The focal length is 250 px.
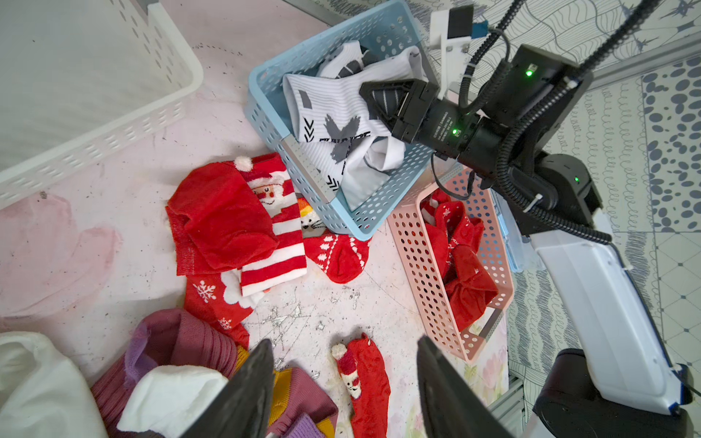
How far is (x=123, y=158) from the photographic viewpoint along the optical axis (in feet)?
0.800

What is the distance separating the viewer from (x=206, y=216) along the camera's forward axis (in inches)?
10.57

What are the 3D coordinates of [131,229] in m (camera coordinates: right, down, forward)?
(-0.213, 0.015, 0.245)

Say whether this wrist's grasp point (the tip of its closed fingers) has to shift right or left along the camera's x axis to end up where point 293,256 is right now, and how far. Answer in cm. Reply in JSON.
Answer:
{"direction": "left", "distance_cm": 6.4}

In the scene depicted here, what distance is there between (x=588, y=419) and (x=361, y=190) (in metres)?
0.350

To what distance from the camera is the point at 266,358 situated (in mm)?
86

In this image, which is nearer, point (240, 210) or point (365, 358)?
point (240, 210)

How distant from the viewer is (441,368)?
2.99 inches

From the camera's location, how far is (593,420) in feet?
0.839

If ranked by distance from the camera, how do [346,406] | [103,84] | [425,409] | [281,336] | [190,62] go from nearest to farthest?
[425,409], [190,62], [103,84], [281,336], [346,406]

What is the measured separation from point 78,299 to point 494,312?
1.999 feet

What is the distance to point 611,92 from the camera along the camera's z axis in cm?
56.9

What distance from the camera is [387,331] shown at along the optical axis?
425 mm

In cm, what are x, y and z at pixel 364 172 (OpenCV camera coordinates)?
(2.9, -5.8, 37.8)

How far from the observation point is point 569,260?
24.5 centimetres

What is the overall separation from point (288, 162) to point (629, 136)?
0.745 metres

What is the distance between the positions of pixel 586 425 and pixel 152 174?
522 mm

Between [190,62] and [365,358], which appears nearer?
[190,62]

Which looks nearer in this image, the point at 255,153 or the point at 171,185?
the point at 171,185

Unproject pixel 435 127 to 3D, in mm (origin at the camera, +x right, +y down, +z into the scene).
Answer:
(102, -92, 280)

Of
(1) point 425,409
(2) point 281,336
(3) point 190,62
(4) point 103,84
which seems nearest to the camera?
(1) point 425,409

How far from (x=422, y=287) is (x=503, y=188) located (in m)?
0.228

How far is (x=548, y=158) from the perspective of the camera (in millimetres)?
249

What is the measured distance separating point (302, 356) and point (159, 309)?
0.182 metres

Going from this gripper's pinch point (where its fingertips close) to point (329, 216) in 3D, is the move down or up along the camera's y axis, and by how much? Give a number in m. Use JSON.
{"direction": "up", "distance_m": 0.046}

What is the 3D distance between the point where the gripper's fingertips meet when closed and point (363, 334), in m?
0.313

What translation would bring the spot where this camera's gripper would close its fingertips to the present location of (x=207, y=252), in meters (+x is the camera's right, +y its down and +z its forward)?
(-0.142, -0.013, 0.157)
